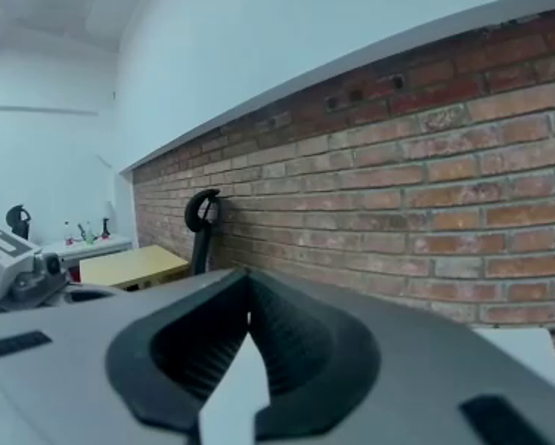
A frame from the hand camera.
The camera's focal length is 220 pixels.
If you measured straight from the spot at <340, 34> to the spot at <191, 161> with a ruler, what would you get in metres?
0.98 metres
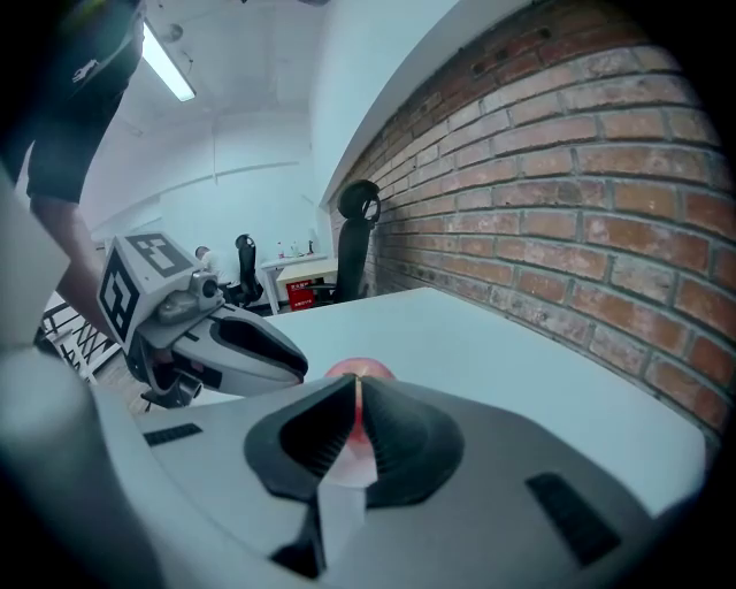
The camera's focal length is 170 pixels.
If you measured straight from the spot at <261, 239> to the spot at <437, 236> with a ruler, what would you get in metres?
2.18 metres
